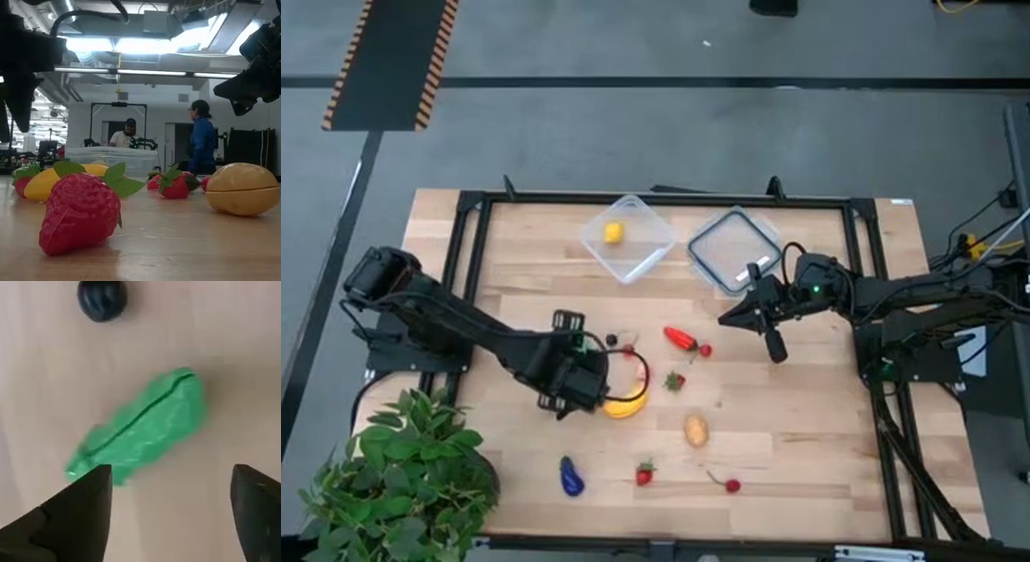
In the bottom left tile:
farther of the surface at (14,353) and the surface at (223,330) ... the surface at (14,353)
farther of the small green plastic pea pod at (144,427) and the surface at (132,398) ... the surface at (132,398)
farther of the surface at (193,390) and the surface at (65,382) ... the surface at (65,382)
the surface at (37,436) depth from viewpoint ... 22.0cm
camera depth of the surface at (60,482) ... 22.1cm
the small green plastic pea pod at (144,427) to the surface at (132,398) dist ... 3.3cm
